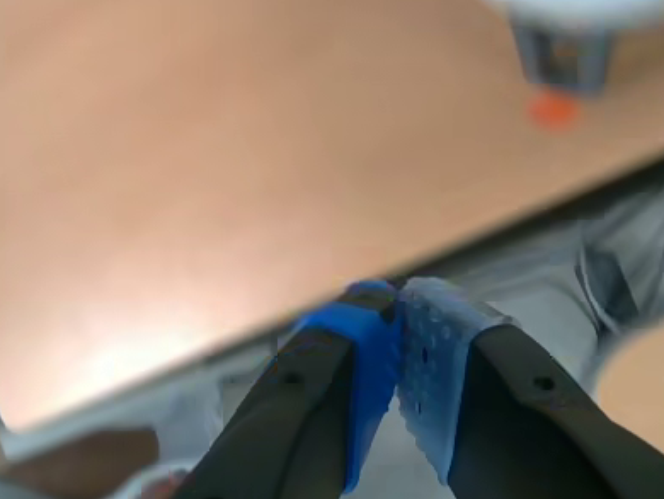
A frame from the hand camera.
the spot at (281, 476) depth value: 2.9 in.
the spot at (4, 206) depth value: 20.7 in.
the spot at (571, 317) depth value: 39.4 in.
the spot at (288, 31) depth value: 17.7 in.
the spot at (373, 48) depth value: 17.0 in.
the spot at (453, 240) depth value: 16.5 in.
